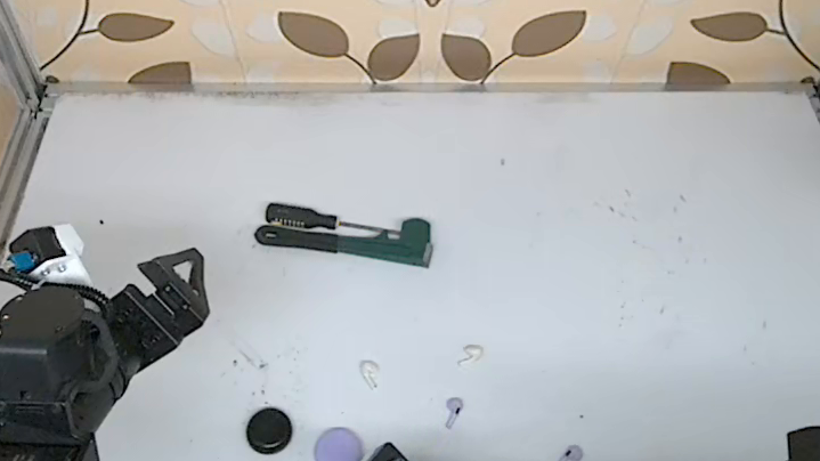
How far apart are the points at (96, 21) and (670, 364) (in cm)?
87.5
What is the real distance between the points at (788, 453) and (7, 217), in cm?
96.8
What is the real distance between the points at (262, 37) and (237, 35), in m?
0.036
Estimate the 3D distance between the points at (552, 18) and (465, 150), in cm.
22.1
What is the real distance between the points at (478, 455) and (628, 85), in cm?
61.2
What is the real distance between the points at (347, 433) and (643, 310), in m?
0.380
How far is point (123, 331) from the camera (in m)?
0.669
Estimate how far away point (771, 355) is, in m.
0.965
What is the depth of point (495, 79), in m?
1.254
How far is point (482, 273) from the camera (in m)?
1.035
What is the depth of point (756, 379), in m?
0.948
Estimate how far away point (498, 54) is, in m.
1.223
